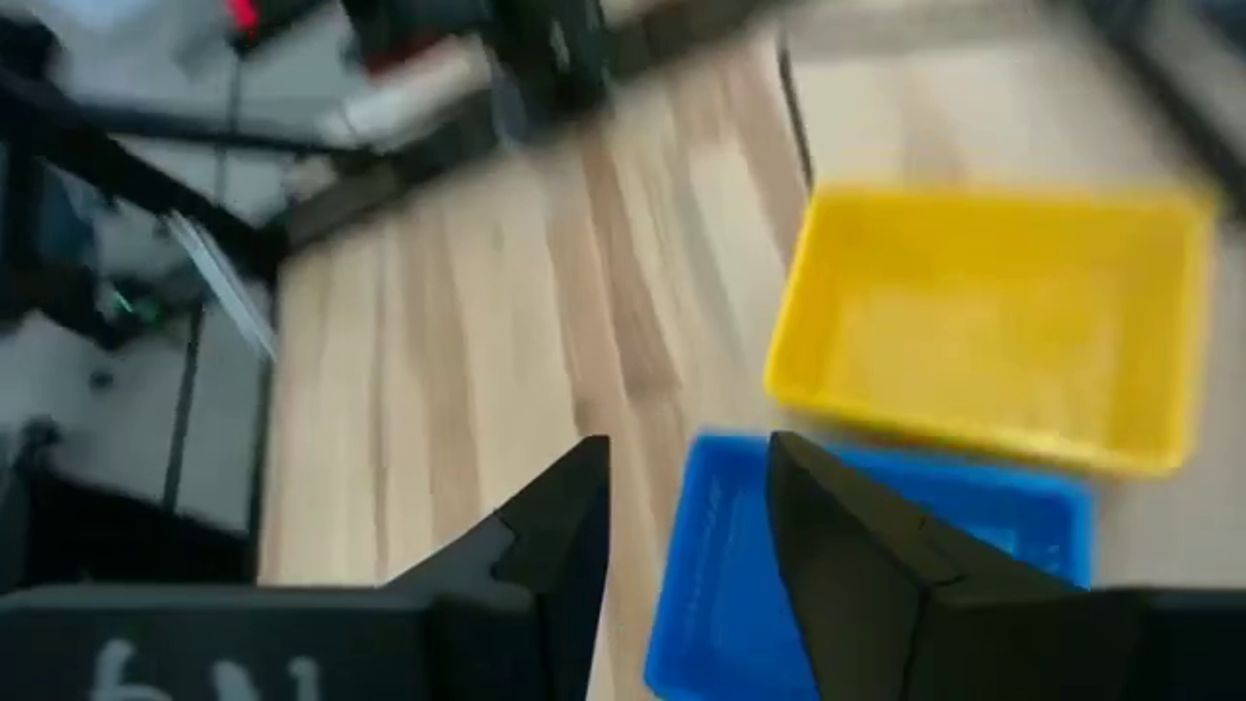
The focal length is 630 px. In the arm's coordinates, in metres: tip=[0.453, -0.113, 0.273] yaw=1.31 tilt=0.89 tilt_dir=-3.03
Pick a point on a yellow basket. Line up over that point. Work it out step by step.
Yellow basket: pixel (993, 312)
Spot straight below the gripper: (862, 591)
Error right in the picture ~ 0.085 m
Error up in the picture ~ 0.117 m
Picture right, in the arm's axes = (cos(yaw), sin(yaw)) = (cos(1.31), sin(1.31)) = (0.258, 0.966)
Picture up, in the arm's axes = (-sin(yaw), cos(yaw)) = (-0.966, 0.258)
Move = error right * picture right + error up * picture up = 0.085 * (0.258, 0.966) + 0.117 * (-0.966, 0.258) = (-0.091, 0.112) m
Goal = tip + move = (0.453, -0.113) + (-0.091, 0.112) = (0.362, -0.001) m
Length of the move = sqrt((-0.091)**2 + 0.112**2) = 0.144 m
Already lined up (within 0.02 m)? 0.144 >= 0.02, so no
